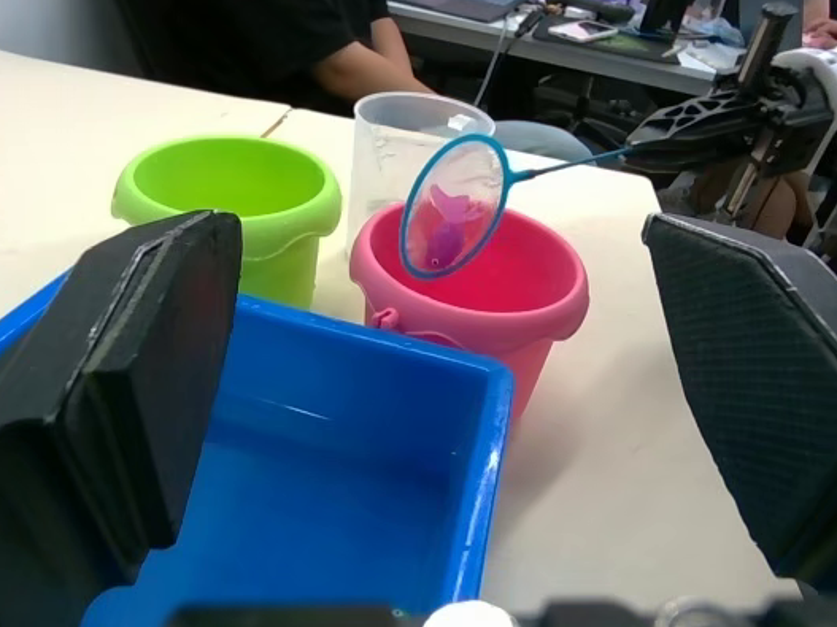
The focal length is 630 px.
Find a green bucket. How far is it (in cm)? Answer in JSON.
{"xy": [281, 192], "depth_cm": 38.1}
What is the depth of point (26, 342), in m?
0.060
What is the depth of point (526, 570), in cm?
25.9
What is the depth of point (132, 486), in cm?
6.5
